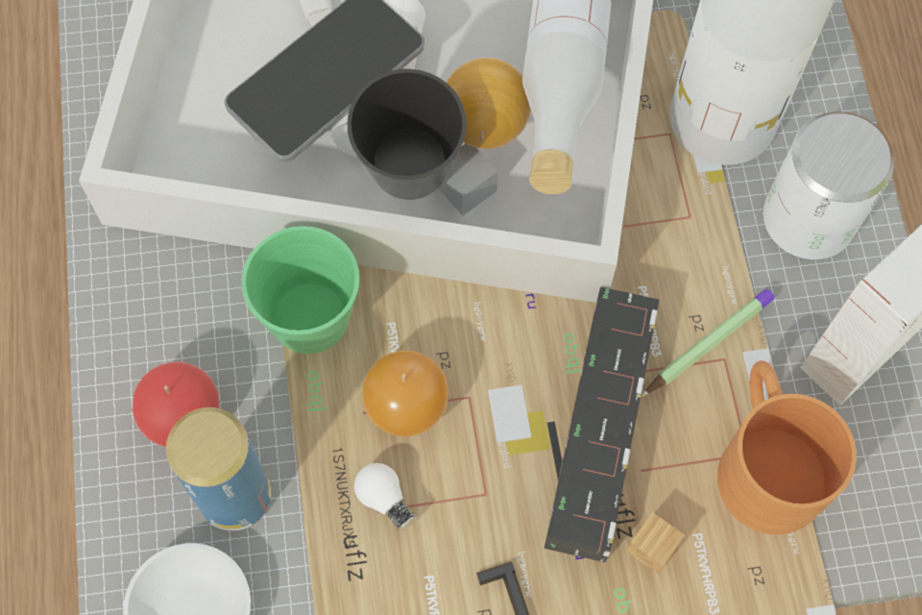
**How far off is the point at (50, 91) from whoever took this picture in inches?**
73.2 inches

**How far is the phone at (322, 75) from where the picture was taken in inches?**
43.0 inches

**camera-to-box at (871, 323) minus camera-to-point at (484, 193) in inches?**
-6.5 inches

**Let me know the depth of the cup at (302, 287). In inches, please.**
42.7 inches

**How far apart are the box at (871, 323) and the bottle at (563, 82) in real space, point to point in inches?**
10.9 inches

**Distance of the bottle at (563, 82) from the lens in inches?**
40.1 inches

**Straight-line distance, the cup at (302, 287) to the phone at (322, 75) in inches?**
6.5 inches

